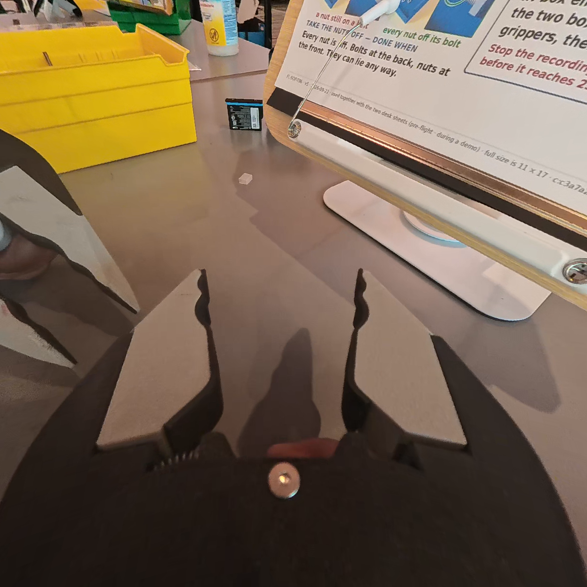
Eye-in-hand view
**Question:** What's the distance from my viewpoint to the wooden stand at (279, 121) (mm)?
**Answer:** 239 millimetres

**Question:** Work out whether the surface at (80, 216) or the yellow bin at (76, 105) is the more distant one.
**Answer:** the yellow bin at (76, 105)

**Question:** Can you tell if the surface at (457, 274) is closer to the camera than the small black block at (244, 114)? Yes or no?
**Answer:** yes

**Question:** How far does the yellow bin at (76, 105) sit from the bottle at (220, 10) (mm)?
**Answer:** 582 millimetres

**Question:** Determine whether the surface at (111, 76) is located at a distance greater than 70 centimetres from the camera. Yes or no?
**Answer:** no

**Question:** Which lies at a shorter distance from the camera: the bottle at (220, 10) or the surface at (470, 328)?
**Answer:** the surface at (470, 328)

